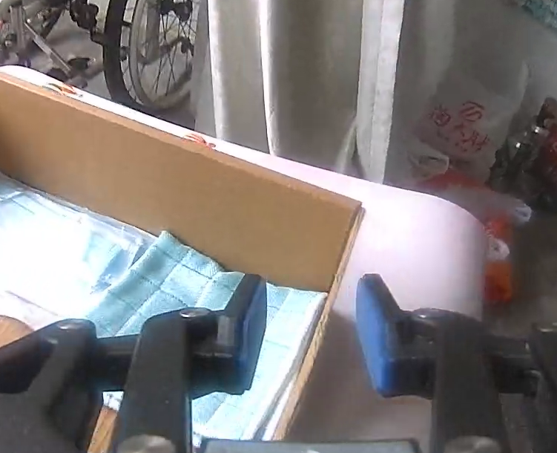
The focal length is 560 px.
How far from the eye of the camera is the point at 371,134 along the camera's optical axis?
828 mm

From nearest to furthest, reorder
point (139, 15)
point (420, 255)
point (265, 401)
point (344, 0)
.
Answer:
point (265, 401)
point (420, 255)
point (344, 0)
point (139, 15)

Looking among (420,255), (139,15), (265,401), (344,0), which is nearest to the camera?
(265,401)

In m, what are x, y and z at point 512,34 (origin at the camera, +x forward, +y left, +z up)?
(1.230, -0.576, 0.466)

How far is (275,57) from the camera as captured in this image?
71.8cm

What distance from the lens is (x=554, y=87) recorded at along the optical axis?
128.7 cm

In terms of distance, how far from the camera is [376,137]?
81.7 cm

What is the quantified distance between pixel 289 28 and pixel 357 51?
13.2 cm

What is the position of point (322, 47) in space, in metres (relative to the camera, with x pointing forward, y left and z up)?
(0.768, -0.062, 0.256)

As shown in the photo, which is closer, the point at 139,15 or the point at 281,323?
the point at 281,323

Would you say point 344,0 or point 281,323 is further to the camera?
point 344,0

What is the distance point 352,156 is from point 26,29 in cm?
58.7

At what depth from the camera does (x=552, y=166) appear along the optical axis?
4.462ft

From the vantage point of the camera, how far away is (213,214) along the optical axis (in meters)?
0.38

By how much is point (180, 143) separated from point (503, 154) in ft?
3.86

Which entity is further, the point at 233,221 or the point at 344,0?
the point at 344,0

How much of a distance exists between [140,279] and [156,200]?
0.06 metres

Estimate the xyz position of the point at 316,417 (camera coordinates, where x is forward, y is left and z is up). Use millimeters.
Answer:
(372, -25, -133)

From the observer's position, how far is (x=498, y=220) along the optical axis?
1.09m

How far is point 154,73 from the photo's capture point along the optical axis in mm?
1178

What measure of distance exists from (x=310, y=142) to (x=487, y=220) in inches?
17.99

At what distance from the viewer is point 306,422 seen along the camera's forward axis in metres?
0.37

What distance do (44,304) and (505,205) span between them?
3.271ft
